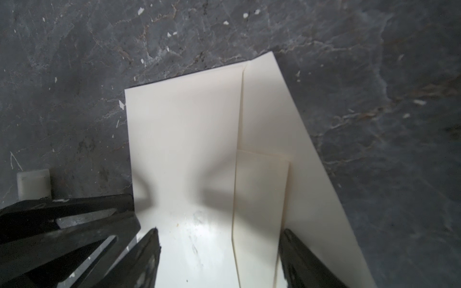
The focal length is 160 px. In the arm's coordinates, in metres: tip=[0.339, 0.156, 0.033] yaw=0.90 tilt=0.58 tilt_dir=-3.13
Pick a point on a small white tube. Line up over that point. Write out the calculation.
Small white tube: pixel (33, 183)
Where the gripper would land: (230, 219)
Gap right in the picture ≈ -0.228 m
Gap up in the picture ≈ 0.007 m
Picture right, in the arm's axes = (cos(yaw), sin(yaw)) = (cos(0.90), sin(0.90)) = (0.622, 0.783)
Picture up, in the arm's axes = (-sin(yaw), cos(yaw)) = (-0.783, 0.622)
Move = gap right * picture right + gap up * picture up = -0.228 * (0.622, 0.783) + 0.007 * (-0.783, 0.622) = (-0.147, -0.174) m
Target = tip + move = (0.339, 0.156) + (-0.147, -0.174) = (0.192, -0.018) m
Length of the move = sqrt((-0.147)^2 + (-0.174)^2) = 0.228 m
Lined up before moving (within 0.02 m)? 0.228 >= 0.02, so no
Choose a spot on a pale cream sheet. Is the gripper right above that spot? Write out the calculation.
Pale cream sheet: pixel (262, 199)
Where the gripper would land: (230, 219)
Gap right in the picture ≈ 0.022 m
Gap up in the picture ≈ 0.017 m
Picture right, in the arm's axes = (cos(yaw), sin(yaw)) = (cos(0.90), sin(0.90)) = (0.622, 0.783)
Picture up, in the arm's axes = (-sin(yaw), cos(yaw)) = (-0.783, 0.622)
Move = gap right * picture right + gap up * picture up = 0.022 * (0.622, 0.783) + 0.017 * (-0.783, 0.622) = (0.000, 0.028) m
Target = tip + move = (0.339, 0.156) + (0.000, 0.028) = (0.339, 0.184) m
Length of the move = sqrt(0.000^2 + 0.028^2) = 0.028 m
Lined up (within 0.02 m)? 0.028 >= 0.02, so no
